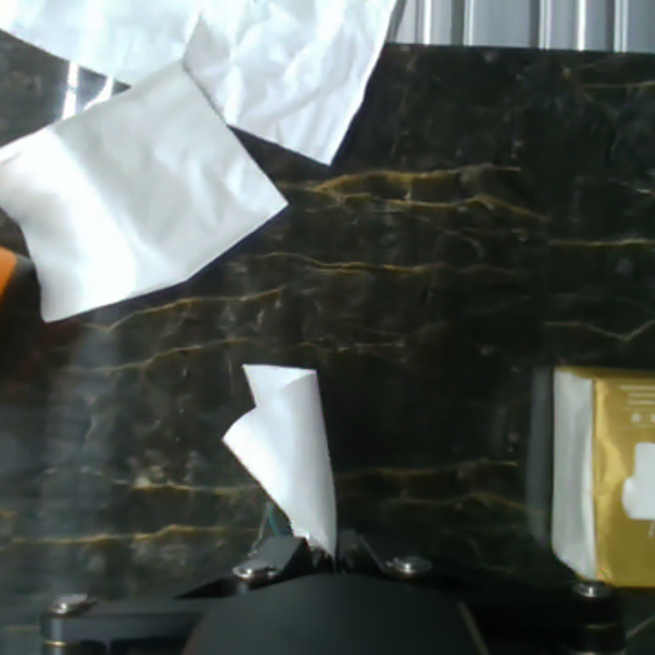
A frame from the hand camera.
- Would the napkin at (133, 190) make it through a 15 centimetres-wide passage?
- yes
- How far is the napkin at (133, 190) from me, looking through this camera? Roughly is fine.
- Estimated at 38 centimetres.
